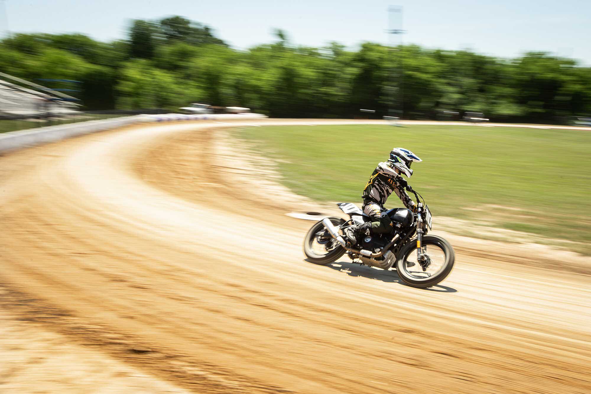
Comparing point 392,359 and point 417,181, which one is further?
point 417,181

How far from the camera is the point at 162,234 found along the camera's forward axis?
841 cm

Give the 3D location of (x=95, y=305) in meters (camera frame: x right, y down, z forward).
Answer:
(-2.20, 1.19, 5.24)

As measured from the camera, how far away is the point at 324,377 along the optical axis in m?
4.11

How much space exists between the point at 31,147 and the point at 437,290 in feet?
53.6

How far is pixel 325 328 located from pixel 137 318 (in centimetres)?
197

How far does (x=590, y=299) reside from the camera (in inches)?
248

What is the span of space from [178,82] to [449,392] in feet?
168

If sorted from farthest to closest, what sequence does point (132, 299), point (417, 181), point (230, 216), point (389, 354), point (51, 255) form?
point (417, 181) → point (230, 216) → point (51, 255) → point (132, 299) → point (389, 354)

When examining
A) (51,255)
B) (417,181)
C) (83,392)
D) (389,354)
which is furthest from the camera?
(417,181)

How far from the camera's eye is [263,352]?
446 centimetres

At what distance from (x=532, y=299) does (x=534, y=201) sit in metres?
7.05

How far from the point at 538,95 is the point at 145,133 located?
56507 millimetres

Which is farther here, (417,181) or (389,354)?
(417,181)

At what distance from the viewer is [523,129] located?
1785 inches

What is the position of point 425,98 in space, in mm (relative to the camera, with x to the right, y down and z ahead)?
(17064, -12929, 62656)

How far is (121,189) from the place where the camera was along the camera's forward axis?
38.9 ft

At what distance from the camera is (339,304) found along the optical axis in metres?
5.69

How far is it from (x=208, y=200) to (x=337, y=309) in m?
6.73

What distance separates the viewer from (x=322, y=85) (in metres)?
59.9

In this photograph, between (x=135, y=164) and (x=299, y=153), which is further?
(x=299, y=153)

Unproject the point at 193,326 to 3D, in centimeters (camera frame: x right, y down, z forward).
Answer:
(-105, 133, 489)

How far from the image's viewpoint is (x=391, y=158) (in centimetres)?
646
